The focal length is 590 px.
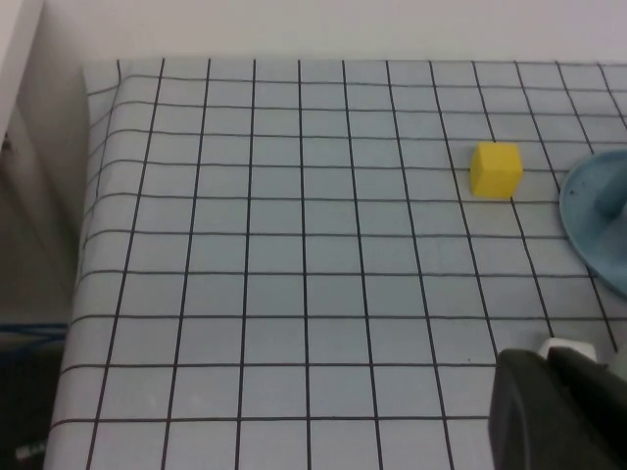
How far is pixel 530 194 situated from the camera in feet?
1.986

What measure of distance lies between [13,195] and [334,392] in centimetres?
55.1

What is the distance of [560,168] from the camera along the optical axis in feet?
2.066

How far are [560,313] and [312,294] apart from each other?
0.216 meters

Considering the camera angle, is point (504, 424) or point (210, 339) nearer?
point (504, 424)

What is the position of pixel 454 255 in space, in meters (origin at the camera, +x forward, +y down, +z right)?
(0.553, 0.012, 0.127)

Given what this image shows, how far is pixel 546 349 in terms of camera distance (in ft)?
1.598

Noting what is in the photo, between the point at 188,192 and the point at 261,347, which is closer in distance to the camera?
the point at 261,347

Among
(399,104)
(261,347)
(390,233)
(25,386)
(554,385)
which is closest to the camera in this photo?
(554,385)

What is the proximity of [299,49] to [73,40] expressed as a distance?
257 mm

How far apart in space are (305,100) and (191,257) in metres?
0.246

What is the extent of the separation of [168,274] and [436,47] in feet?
1.401

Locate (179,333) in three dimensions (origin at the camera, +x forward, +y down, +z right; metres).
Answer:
(0.488, 0.075, -0.112)

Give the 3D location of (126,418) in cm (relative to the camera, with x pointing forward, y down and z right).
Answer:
(44.2, 13.1, -14.0)

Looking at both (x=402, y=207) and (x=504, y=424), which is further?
(x=402, y=207)

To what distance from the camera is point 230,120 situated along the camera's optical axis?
650mm

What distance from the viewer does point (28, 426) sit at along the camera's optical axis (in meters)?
1.199

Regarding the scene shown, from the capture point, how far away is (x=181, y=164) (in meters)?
0.605

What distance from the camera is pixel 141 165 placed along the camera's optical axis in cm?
60.1

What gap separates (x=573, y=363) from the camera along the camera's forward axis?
106 millimetres

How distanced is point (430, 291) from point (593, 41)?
0.421m

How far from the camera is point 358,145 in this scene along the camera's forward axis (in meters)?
0.637

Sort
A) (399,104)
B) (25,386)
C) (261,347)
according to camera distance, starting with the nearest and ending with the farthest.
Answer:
(261,347), (399,104), (25,386)
